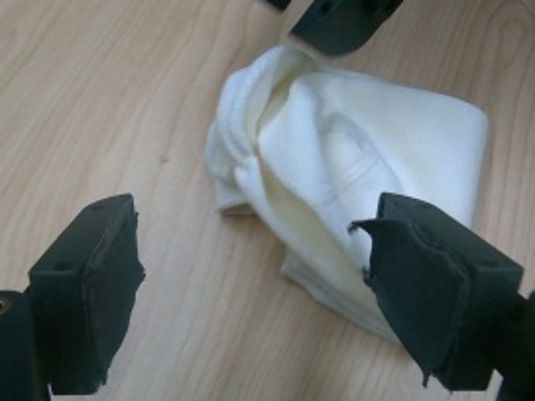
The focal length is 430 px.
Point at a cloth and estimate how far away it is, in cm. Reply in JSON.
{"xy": [327, 136], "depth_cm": 10.6}
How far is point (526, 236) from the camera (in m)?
0.14
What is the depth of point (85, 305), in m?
0.07
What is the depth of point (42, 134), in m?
0.19
